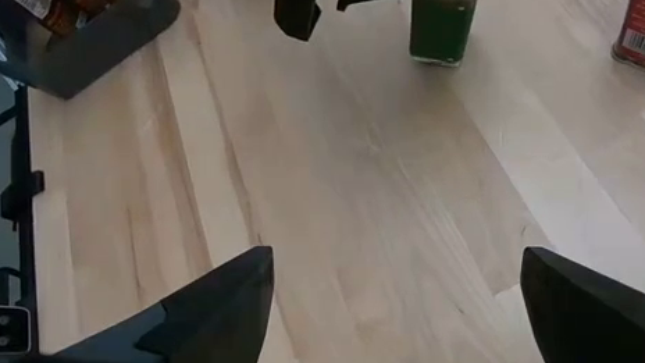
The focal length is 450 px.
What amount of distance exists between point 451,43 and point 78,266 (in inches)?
15.00

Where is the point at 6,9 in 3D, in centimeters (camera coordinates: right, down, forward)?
(-32.7, -17.9, 48.6)

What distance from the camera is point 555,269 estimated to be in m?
0.087

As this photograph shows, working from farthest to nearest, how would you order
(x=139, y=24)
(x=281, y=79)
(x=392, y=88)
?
(x=139, y=24), (x=281, y=79), (x=392, y=88)

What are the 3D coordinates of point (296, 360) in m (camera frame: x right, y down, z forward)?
(-0.017, 0.126, 0.315)

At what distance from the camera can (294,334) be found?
0.323m

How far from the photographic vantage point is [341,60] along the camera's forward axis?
0.394 metres

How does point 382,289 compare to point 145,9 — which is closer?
point 382,289

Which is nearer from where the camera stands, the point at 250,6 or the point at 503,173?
the point at 503,173

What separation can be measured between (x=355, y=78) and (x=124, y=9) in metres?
0.258

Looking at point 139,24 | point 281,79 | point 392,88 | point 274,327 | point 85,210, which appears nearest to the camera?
point 274,327

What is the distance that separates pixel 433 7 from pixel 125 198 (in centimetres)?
32.2

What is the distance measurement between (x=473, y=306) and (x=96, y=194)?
367mm

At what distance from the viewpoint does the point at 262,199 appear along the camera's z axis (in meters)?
0.375

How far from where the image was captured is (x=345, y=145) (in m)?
0.362

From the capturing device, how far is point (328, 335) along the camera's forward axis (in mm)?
313

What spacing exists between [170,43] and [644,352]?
0.508 meters

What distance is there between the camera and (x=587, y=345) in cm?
7.6

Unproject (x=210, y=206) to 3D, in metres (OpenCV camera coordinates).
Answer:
(-0.095, 0.021, 0.393)

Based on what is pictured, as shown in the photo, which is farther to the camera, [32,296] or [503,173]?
[32,296]

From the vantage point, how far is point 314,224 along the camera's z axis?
34.8cm

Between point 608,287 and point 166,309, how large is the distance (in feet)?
0.253

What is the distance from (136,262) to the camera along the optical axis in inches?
15.88
